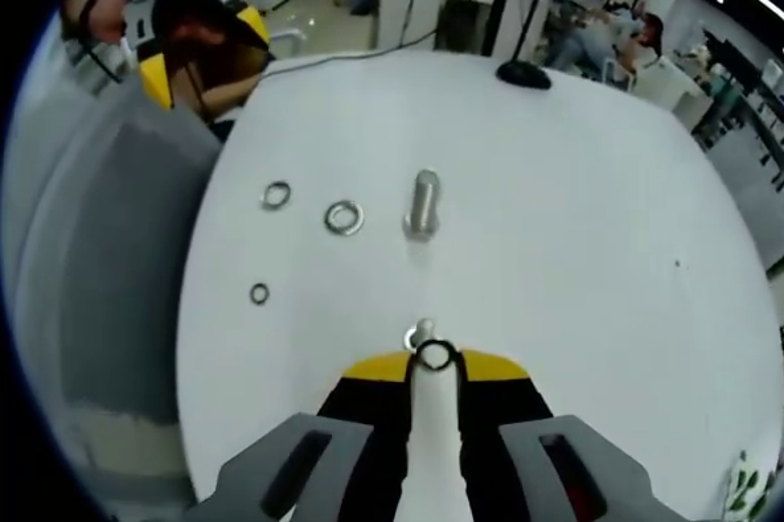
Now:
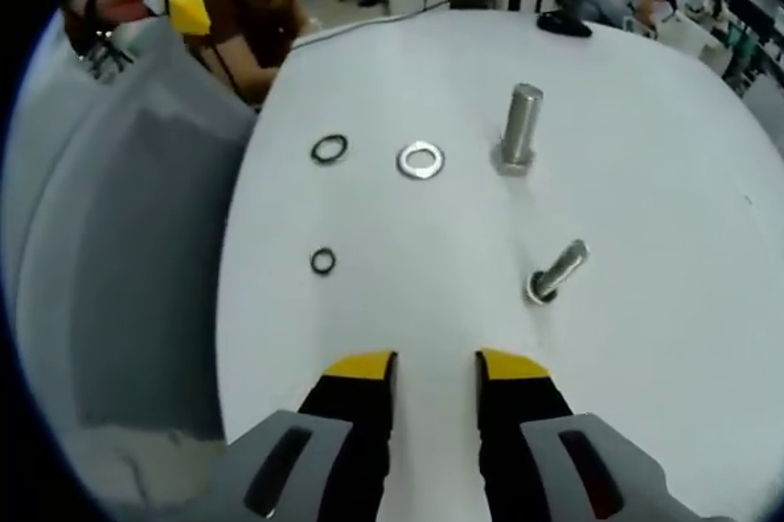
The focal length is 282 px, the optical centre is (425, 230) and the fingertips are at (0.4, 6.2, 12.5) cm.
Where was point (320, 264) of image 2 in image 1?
[257, 296]
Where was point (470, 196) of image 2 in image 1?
[377, 255]
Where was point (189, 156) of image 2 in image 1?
[162, 174]
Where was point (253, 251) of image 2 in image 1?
[208, 277]
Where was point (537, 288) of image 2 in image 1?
[411, 342]
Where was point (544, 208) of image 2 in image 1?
[437, 272]
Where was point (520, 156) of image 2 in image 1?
[426, 225]
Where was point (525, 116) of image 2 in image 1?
[426, 198]
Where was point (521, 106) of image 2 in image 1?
[423, 191]
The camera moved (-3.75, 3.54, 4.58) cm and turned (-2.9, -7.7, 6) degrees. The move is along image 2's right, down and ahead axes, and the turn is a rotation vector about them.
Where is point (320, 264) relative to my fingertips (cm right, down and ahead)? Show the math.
Same point in image 1: (257, 296)
Lens distortion: too large to triangulate
Depth ~ 17.2 cm
Right of the camera ~ -6.8 cm
Down from the camera ~ 2.2 cm
From the fingertips = (right, down, depth) - fingertips = (-6.8, 2.2, 17.2) - (0.4, 6.2, 12.5) = (-7.2, -4.0, 4.7) cm
Between the fingers? no
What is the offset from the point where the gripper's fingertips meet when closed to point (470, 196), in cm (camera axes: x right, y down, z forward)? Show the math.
Same point in image 1: (377, 255)
Lens distortion: small
Without the rotation = (377, 255) rotated by (2.9, 7.7, -6) degrees = (417, 243)
Shift in x = 417 - 470 = -53 px
Pixels from centre = 417 - 425 = -8 px
Depth = (focal length * move right - pixels from centre * move ahead) / shift = (282 * (-3.75) - (-8) * 4.58) / (-53) = (-1057.5 - (-36.64)) / (-53) = -1020.86 / (-53) = 19.3 cm
Right of the camera = (x - centre x) * depth / focal length = (470 - 425) * 19.3 / 282 = 3.1 cm
Down from the camera = (y - centre y) * depth / focal length = (196 - 230) * 19.3 / 282 = -2.3 cm
From the fingertips = (right, down, depth) - fingertips = (3.1, -2.3, 19.3) - (0.4, 6.2, 12.5) = (2.7, -8.5, 6.8) cm
Between the fingers? no
